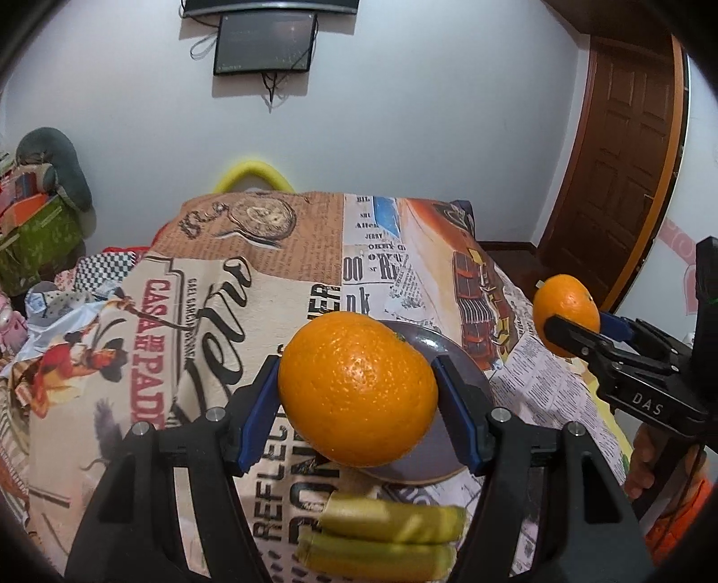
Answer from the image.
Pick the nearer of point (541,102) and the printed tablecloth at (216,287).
the printed tablecloth at (216,287)
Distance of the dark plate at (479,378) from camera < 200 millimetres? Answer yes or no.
no
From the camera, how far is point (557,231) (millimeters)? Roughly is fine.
about 1720 millimetres
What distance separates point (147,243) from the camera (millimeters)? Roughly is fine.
about 1094 millimetres
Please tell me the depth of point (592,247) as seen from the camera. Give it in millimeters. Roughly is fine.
about 1435 millimetres
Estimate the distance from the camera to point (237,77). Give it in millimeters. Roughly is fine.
about 810 millimetres
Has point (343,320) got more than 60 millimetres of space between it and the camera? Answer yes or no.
yes
